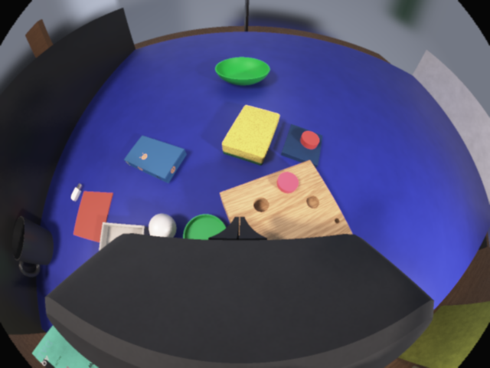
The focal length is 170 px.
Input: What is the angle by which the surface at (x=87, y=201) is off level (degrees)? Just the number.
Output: 0
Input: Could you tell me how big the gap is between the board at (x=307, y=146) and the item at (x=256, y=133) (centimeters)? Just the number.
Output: 2
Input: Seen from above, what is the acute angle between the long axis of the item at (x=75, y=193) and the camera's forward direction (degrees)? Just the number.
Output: 14
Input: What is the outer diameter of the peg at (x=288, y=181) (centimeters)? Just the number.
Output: 3
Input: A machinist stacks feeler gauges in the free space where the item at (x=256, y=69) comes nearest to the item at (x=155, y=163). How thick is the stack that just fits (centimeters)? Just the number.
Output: 20
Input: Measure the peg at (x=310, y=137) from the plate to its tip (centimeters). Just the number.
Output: 1
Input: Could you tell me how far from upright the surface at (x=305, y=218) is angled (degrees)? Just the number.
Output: 90
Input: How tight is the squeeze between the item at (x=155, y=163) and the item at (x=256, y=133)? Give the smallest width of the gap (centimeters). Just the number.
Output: 6
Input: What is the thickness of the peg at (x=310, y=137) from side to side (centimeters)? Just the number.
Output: 3
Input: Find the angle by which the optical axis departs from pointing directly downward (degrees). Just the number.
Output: 26
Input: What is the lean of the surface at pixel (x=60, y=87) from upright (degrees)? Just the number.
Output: 0
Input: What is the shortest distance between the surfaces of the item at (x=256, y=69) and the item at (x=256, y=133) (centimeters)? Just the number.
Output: 8
